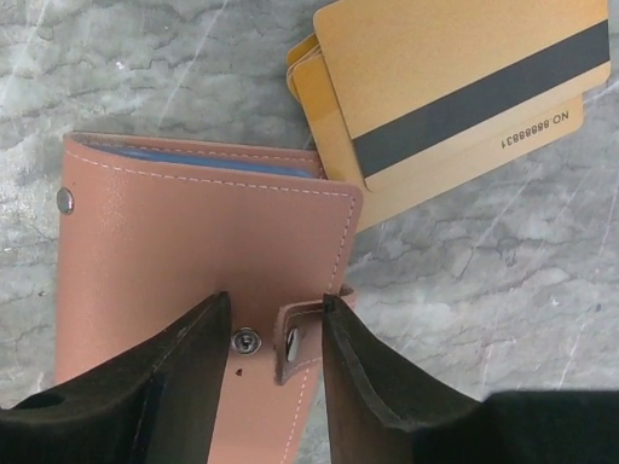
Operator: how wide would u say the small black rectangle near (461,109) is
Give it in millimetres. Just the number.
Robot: 12
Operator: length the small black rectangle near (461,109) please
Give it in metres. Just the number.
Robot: 0.085
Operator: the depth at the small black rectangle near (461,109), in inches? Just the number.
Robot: 6.0
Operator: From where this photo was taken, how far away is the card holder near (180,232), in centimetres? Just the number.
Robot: 13.4
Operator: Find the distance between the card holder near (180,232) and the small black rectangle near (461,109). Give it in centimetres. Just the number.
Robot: 8.8
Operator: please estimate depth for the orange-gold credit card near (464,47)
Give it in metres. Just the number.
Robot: 0.145
